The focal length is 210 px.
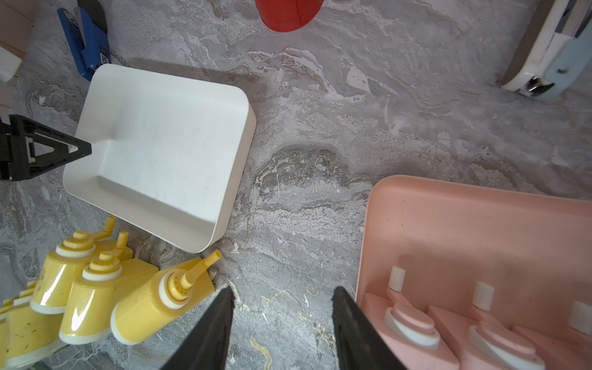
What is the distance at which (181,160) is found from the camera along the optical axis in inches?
11.66

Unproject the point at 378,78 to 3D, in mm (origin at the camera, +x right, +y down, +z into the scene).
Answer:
(109, -111, 237)

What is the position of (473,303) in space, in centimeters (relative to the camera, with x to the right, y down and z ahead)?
(16.6, 9.8, 18.0)

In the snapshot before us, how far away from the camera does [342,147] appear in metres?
0.24

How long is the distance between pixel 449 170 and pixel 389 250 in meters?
0.10

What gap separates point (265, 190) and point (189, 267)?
0.392ft

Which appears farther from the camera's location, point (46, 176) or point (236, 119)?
point (46, 176)

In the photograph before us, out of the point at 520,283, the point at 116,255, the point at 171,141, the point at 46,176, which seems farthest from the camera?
the point at 46,176

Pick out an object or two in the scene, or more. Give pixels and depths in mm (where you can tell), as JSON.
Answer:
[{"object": "pink storage box", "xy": [449, 224], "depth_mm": 203}, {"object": "stapler", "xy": [544, 64]}]

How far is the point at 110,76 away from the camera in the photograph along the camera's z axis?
316 millimetres

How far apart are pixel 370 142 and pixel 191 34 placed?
0.999 feet

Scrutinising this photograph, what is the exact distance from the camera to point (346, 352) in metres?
0.08

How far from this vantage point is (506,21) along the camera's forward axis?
0.685 feet

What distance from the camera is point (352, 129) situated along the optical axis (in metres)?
0.24

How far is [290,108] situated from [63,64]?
18.54 inches

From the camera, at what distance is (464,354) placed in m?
0.14

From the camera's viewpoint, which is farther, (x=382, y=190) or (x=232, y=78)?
(x=232, y=78)

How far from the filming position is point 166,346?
0.28 meters
